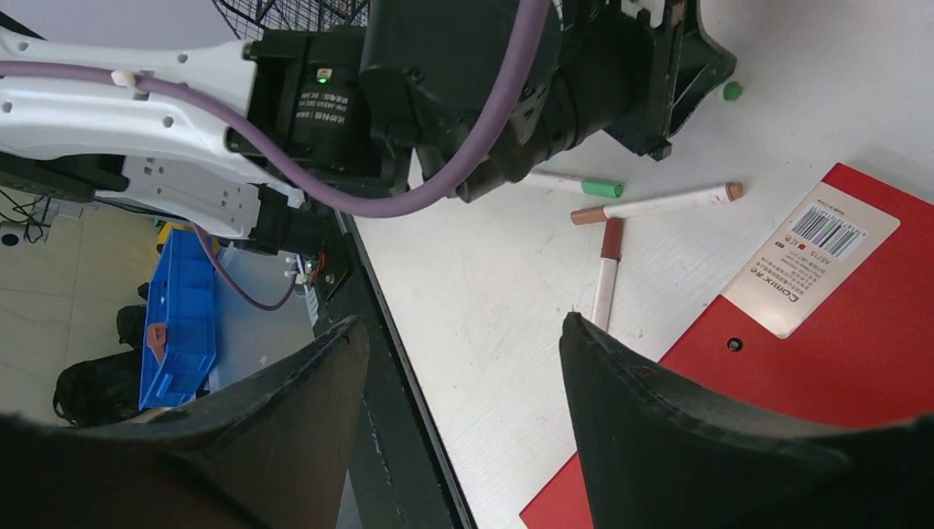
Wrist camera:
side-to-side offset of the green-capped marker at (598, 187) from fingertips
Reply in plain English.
For the green-capped marker at (598, 187): 10.3 centimetres right.
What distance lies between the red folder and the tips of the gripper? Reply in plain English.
About 21.4 centimetres from the red folder.
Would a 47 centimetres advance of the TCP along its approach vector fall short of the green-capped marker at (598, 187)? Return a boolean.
false
